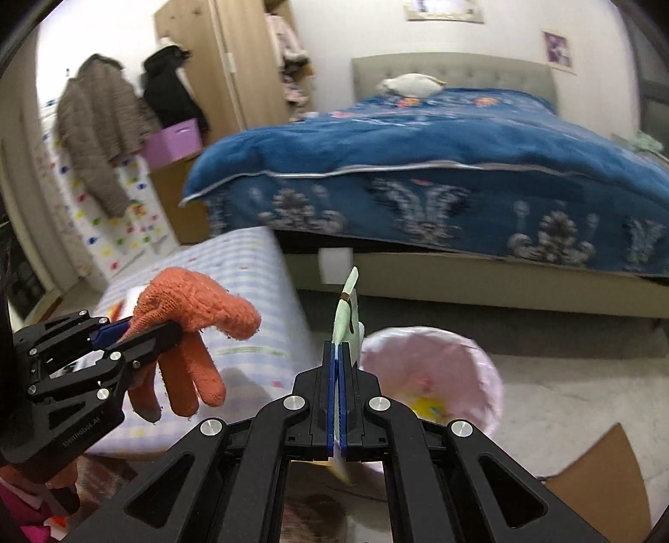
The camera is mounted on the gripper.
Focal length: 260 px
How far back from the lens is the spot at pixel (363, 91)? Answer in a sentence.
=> I'd say 78.1 inches.
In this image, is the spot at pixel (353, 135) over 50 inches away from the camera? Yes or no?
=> no
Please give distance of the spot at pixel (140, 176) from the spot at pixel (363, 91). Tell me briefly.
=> approx 76.3 inches
